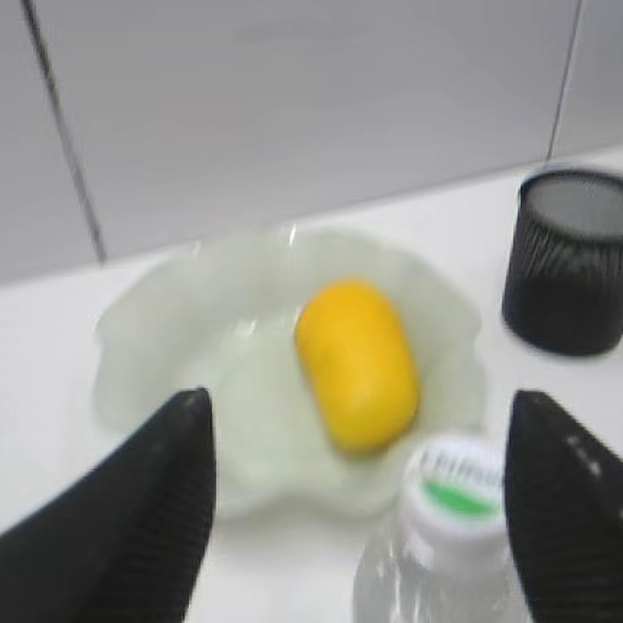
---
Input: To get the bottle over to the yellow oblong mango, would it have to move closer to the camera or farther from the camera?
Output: farther
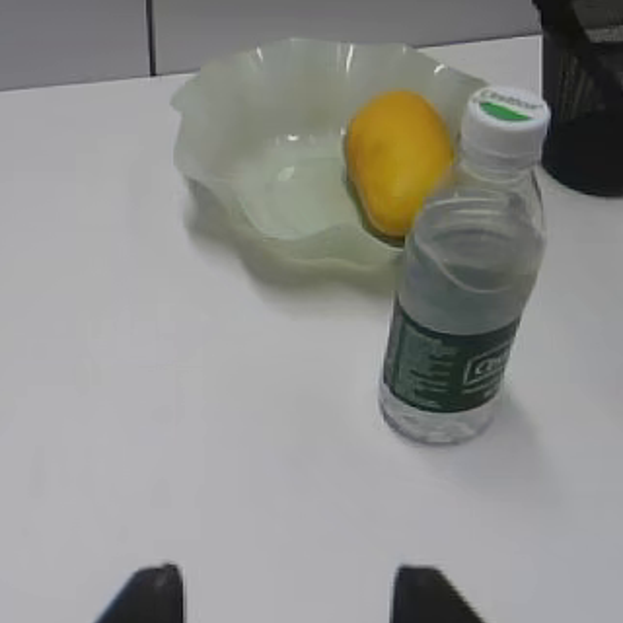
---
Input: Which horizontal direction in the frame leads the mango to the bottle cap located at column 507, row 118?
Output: right
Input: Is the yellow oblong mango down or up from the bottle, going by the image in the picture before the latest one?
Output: up
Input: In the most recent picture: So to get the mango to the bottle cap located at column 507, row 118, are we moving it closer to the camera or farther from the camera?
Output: closer
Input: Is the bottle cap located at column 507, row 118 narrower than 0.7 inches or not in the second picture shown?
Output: no
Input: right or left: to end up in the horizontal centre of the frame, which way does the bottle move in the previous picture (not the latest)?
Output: left
